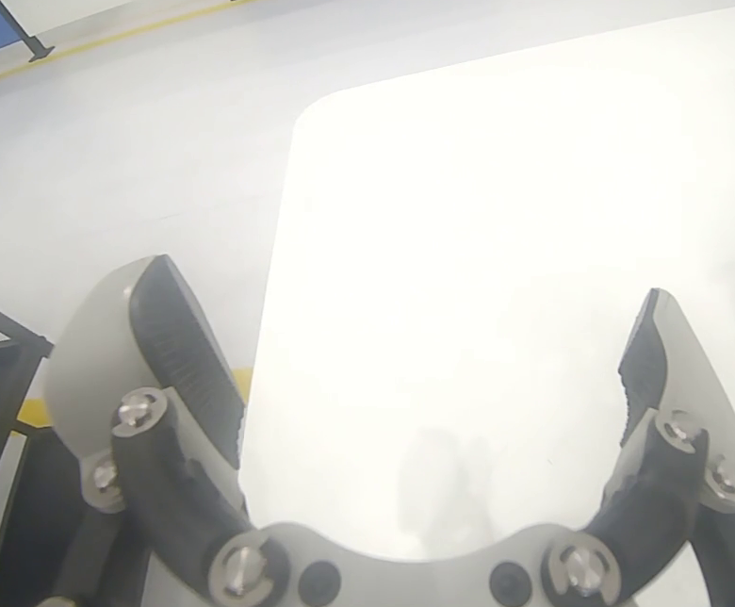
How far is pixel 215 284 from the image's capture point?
144.9cm

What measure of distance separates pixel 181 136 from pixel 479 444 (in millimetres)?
2111

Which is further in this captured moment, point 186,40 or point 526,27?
point 186,40

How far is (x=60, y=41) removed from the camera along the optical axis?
3082mm

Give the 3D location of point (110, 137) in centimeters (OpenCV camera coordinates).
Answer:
(-120.6, -78.1, 217.9)

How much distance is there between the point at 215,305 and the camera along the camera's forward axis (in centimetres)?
140.3

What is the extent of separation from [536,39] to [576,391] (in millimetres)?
1882

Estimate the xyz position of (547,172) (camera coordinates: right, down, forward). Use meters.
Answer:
(0.138, -0.101, 0.329)

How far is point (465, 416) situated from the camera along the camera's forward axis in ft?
0.821

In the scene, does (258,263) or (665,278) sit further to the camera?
(258,263)

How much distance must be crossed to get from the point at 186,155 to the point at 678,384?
2083 millimetres

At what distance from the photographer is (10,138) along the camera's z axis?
2.518m

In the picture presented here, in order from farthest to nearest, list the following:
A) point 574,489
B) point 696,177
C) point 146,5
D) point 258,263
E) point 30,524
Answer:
1. point 146,5
2. point 258,263
3. point 30,524
4. point 696,177
5. point 574,489

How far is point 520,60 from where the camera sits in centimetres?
41.0

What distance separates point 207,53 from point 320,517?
2.718m

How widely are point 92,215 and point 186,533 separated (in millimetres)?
2101

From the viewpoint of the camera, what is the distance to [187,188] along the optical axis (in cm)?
176.5

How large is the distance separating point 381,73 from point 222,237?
3.119 feet

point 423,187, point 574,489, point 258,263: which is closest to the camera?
point 574,489

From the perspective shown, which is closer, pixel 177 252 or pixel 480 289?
pixel 480 289

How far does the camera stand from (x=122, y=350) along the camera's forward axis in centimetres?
10.4

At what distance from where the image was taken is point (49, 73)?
9.569ft

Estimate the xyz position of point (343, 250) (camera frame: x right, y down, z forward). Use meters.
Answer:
(-0.018, -0.041, 0.350)
